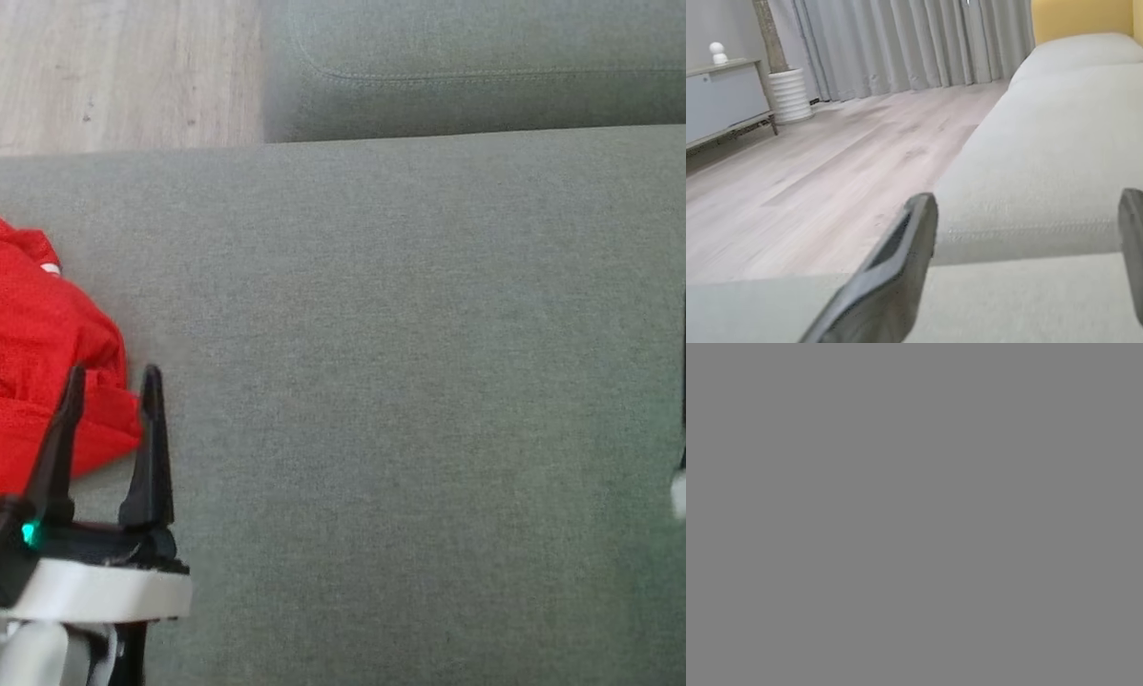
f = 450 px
The surface at (778, 287) is at a depth of 0.51 metres.
Given the surface at (786, 309) and the surface at (793, 57), the farther one from the lens is the surface at (793, 57).
The surface at (1079, 63) has a depth from the camera of 1.62 metres.
The distance from the camera to the surface at (836, 22) is 3.95 metres.
In camera coordinates, the surface at (910, 111) has a depth of 3.13 metres.
The range from the camera to the surface at (777, 20) is 3.81 metres.
The actual distance between the surface at (836, 22) and the surface at (1079, 63) is close to 2.75 metres.
